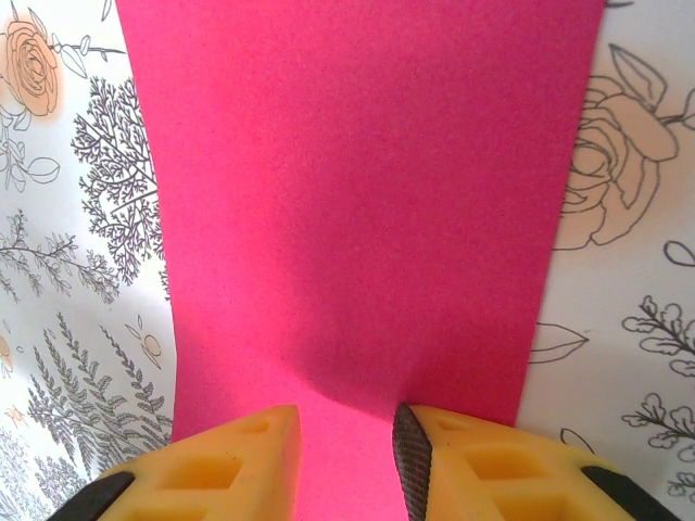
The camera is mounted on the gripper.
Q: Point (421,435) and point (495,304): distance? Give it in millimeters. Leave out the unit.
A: 27
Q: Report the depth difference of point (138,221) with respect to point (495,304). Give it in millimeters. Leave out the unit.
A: 45
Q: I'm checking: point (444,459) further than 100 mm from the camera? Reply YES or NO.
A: NO
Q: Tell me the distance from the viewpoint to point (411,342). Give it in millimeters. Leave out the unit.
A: 85
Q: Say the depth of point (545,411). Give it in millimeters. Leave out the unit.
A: 75
